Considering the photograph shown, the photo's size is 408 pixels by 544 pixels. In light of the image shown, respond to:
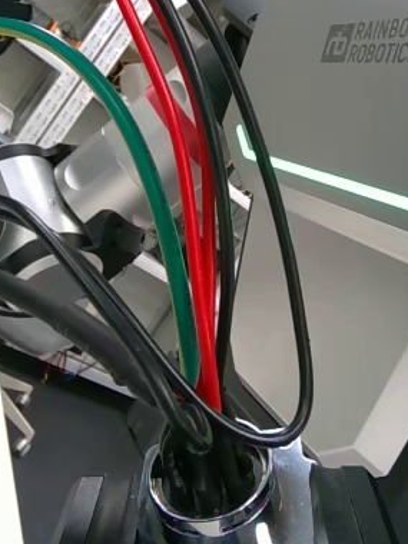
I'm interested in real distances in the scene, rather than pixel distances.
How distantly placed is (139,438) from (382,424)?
3.009m

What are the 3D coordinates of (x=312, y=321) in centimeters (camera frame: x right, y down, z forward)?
(4.7, 2.1, 24.0)

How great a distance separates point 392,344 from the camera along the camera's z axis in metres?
0.196

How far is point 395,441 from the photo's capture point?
0.196 m

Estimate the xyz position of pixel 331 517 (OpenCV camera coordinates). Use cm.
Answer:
(2.1, 4.1, 9.5)

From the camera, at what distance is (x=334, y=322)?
0.744ft

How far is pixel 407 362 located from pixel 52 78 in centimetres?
276.0

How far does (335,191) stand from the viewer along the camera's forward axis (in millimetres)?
217

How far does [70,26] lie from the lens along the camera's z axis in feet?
9.562

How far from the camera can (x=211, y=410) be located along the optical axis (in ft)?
0.331

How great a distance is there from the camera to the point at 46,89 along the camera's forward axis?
258.4 cm

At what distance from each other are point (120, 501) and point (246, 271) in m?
0.204

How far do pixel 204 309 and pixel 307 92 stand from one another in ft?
0.567

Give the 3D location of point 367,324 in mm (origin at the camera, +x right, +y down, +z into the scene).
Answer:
(61, 19, 209)

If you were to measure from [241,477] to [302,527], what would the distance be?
1.5 centimetres

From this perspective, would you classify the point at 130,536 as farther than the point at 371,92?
No

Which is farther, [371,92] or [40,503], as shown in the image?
[40,503]

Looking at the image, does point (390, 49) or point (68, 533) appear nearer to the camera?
point (68, 533)

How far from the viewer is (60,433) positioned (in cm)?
265.8

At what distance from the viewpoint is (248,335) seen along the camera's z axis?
0.285m

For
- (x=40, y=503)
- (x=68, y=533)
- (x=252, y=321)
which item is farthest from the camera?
(x=40, y=503)

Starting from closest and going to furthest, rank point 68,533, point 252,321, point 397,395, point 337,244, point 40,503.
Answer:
1. point 68,533
2. point 397,395
3. point 337,244
4. point 252,321
5. point 40,503

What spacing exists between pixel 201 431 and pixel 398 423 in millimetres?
120
